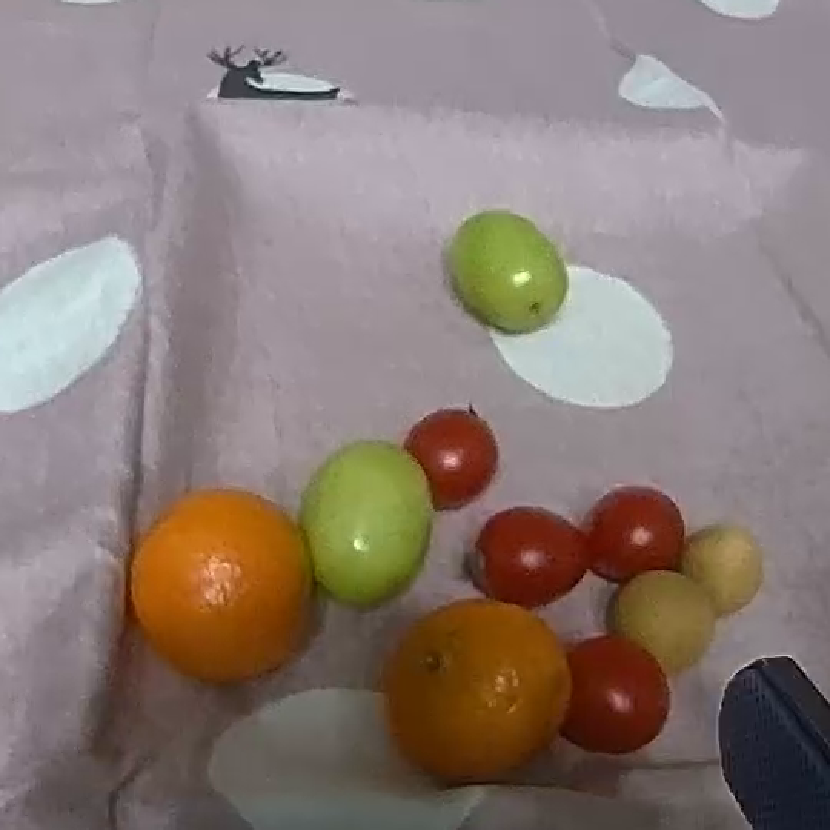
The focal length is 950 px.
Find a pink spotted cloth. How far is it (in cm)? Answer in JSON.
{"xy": [26, 154], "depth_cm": 38.0}
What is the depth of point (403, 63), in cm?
45.8
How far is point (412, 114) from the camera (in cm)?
37.3
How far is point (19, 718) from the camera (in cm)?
19.6
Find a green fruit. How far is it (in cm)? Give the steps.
Pixel: (368, 501)
Edges: (348, 446), (389, 599)
Span in pixels = √((389 − 348)² + (599 − 446)²) = 158 px
Actual span ≈ 4.1 cm
Depth = focal length × actual span / span in pixels = 950 × 4.1 / 158 = 24.7 cm
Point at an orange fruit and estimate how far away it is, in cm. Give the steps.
Pixel: (478, 673)
Edges: (385, 691), (569, 691)
Span in pixels = 569 − 385 = 184 px
Actual span ≈ 4.2 cm
Depth = focal length × actual span / span in pixels = 950 × 4.2 / 184 = 21.7 cm
